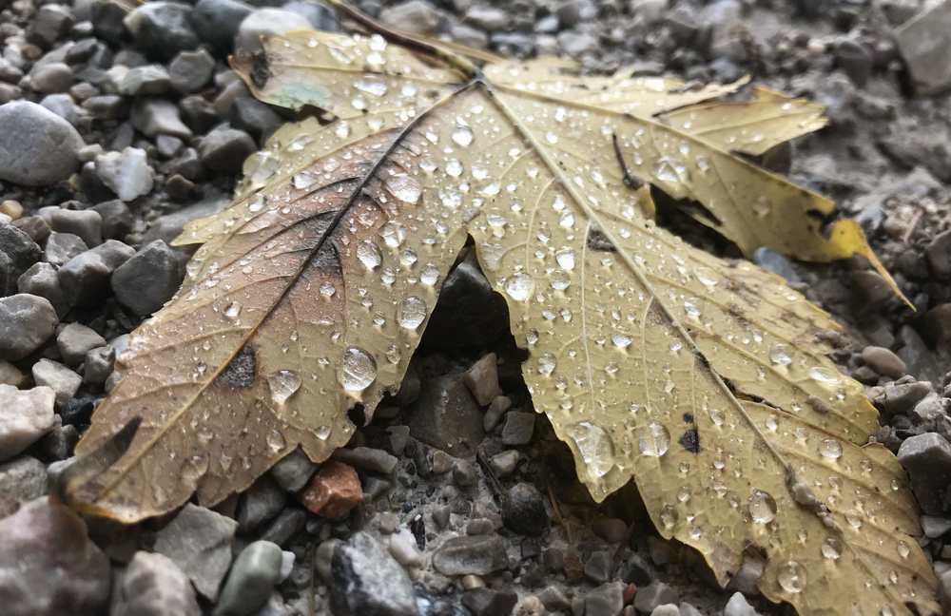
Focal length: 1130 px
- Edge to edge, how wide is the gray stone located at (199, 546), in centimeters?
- 1.4 cm
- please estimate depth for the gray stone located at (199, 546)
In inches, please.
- 6.6 in
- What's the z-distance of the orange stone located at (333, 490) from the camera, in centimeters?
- 17.7 cm
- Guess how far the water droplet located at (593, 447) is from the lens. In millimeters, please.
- 179 mm
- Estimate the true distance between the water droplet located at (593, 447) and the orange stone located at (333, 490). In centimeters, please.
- 4.1 cm
